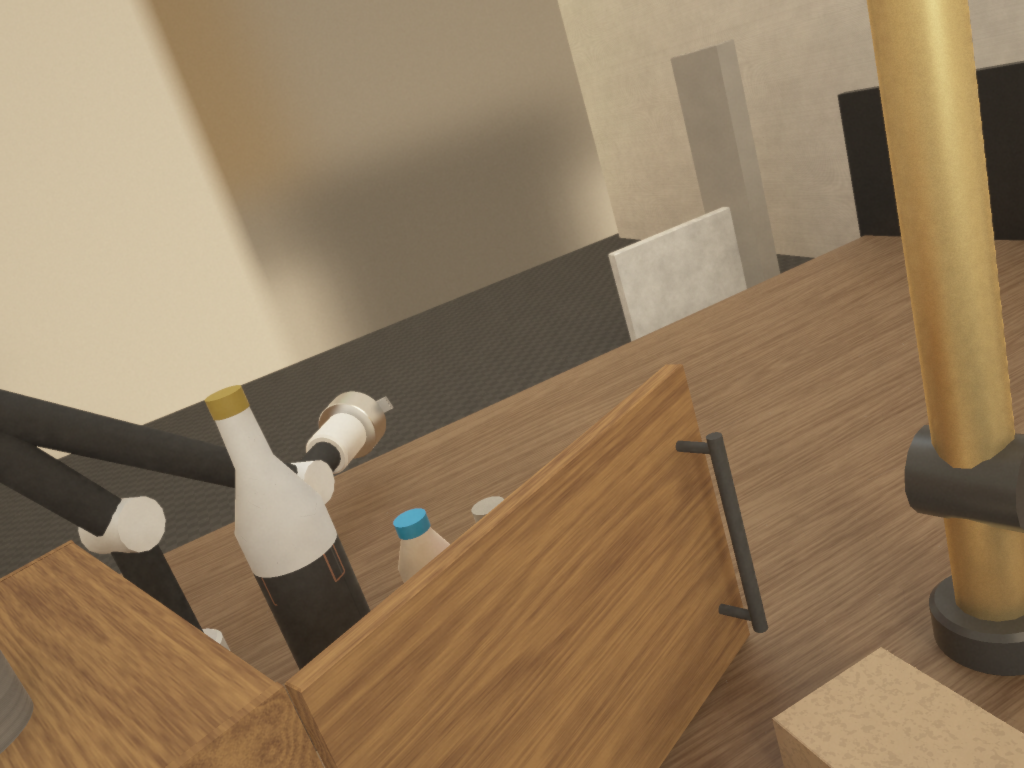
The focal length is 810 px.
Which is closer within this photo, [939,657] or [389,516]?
[939,657]

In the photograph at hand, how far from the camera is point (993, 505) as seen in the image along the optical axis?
19.55 inches

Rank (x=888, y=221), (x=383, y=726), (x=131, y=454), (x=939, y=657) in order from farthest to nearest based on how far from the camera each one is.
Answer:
(x=888, y=221) → (x=131, y=454) → (x=939, y=657) → (x=383, y=726)

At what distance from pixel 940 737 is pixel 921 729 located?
0.01 metres

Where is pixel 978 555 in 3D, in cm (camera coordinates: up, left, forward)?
(-11.2, -30.5, 52.9)

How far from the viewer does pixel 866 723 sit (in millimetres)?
475

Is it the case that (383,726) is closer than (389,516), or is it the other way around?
(383,726)

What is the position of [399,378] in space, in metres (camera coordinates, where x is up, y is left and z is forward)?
(0.026, 0.541, 3.878)

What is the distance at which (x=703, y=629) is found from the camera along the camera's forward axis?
59.4 centimetres

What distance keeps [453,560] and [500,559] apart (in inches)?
1.35

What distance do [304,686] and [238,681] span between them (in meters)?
0.04

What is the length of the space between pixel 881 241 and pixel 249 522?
130.3cm

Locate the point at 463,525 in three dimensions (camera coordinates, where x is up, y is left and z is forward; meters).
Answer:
(-0.170, 0.058, 0.972)

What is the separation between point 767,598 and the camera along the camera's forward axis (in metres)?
0.69

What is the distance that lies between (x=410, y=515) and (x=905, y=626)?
1.331ft

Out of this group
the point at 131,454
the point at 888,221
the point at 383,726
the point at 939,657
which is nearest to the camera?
the point at 383,726

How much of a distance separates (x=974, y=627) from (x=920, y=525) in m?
0.18

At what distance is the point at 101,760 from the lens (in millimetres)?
347

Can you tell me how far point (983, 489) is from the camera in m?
0.50

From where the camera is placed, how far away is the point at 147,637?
0.44 m

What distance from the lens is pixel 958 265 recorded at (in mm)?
460

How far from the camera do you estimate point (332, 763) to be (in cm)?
36.6

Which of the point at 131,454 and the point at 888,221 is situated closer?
the point at 131,454
